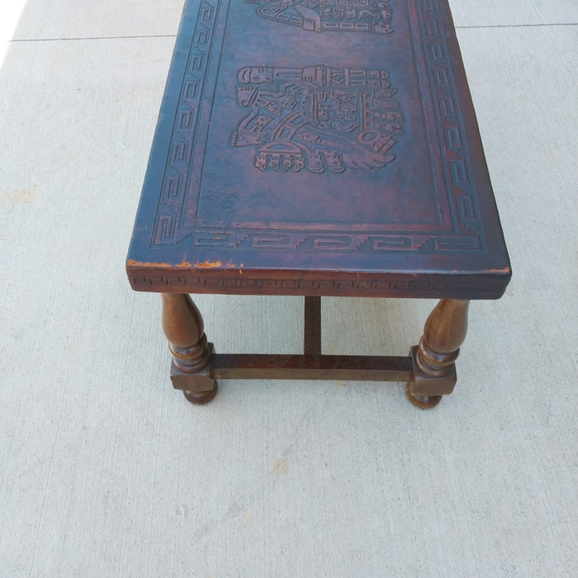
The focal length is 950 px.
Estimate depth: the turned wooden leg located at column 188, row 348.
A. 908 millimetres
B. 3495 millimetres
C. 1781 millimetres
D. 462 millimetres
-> C
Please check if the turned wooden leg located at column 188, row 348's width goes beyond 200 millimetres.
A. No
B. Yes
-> A
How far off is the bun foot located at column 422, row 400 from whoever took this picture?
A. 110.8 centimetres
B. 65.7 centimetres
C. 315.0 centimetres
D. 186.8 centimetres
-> D
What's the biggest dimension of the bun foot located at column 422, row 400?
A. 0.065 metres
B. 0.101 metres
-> A
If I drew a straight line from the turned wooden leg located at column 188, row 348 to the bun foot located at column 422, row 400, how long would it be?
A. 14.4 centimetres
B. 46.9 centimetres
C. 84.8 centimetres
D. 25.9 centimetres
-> B
